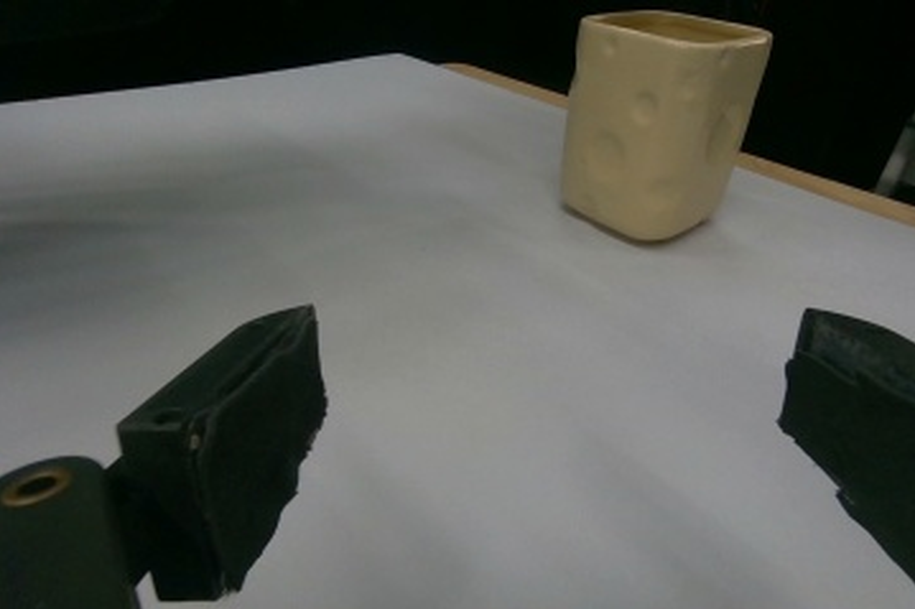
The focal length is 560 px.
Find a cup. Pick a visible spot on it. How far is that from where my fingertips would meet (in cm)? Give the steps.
Where the fingertips would meet: pixel (539, 347), depth ≈ 11.2 cm
Cup: pixel (671, 67), depth ≈ 26.4 cm
Ahead = object depth − fingertip depth = 26.4 − 11.2 = 15.2 cm
Right of the fingertips ≈ 7.6 cm
Down from the fingertips ≈ -12.3 cm
Straight-line distance = √(ahead² + right² + down²) = √(15.2² + 7.6² + (-12.3)²) = 21.0 cm
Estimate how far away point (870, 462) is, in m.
0.074
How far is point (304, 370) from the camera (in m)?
0.087
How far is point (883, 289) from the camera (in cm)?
29.8
